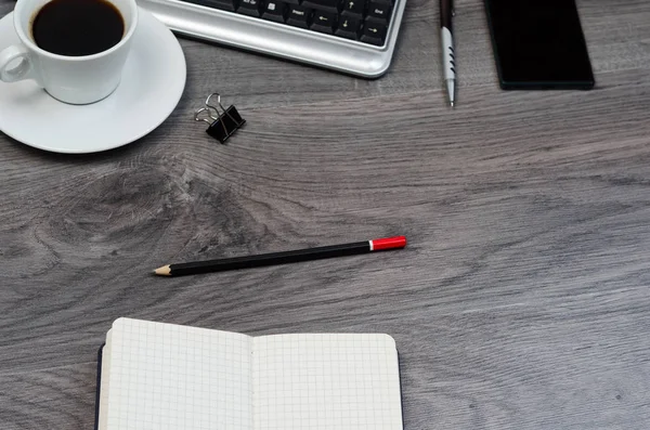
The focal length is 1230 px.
i need the depth for the black pencil
In cm, please. Roughly is fine. Don't use digits.

Eighty-four centimetres.

Guess how far the black binder clip is from the lens. In cm, please. Roughly is fine. Don't use digits.

Eighty-nine centimetres.

Using depth, how far is the black binder clip at (220, 119) from the point at (268, 236)? In cm, please. Roughly is fine. Don't use digits.

Ten centimetres.

How far away does the point at (304, 150) sit from the point where this was shot? In cm, please. Roughly is fine. Don't use digits.

Eighty-nine centimetres.

Could you work out the distance between the point at (374, 145) and the black pencil at (280, 258)? In cm, please. Roughly is fine. Don't use digits.

Twelve centimetres.

Tell me the distance between the point at (304, 150) and the point at (521, 318). In cm, please. Roughly is fine. Don't use digits.

Twenty centimetres.

what depth is the point at (268, 236) at
In cm, please. Roughly is fine. Don't use digits.

Eighty-five centimetres.

